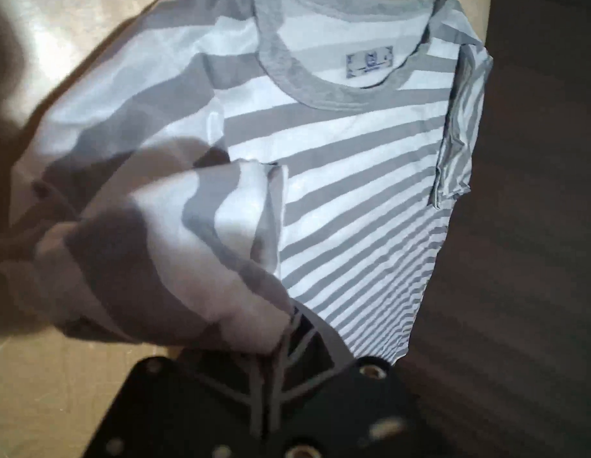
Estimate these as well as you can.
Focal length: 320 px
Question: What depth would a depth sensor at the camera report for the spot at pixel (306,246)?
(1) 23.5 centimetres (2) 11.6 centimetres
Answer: (1) 23.5 centimetres

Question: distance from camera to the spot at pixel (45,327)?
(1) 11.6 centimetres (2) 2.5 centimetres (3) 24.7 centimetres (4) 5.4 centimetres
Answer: (1) 11.6 centimetres

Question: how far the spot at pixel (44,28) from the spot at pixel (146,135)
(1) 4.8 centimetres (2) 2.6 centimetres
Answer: (1) 4.8 centimetres

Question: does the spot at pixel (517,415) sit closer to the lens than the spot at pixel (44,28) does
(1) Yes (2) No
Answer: (2) No

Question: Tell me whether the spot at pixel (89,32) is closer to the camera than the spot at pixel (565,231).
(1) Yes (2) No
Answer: (1) Yes

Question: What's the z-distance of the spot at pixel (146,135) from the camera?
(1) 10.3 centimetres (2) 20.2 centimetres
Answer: (1) 10.3 centimetres

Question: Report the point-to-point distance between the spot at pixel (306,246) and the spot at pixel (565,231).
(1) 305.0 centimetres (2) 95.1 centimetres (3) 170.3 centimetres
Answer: (2) 95.1 centimetres

